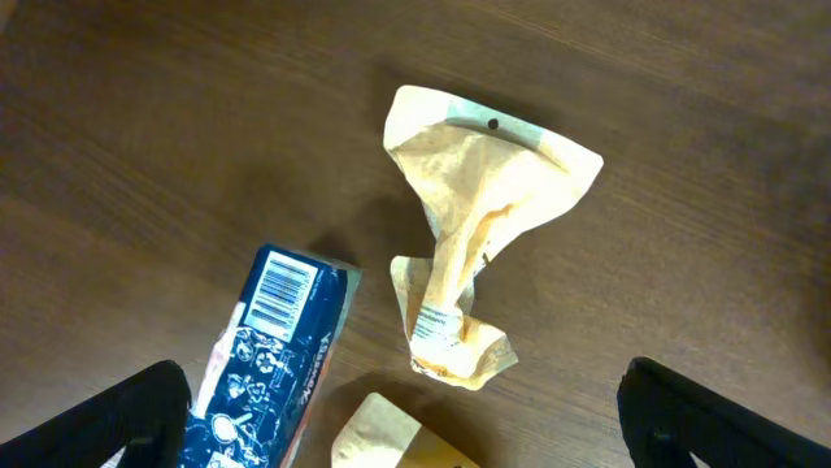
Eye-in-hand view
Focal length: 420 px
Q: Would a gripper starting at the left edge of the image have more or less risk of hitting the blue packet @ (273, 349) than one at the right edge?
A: More.
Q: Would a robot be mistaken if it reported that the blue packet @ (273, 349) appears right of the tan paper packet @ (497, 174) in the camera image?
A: Yes.
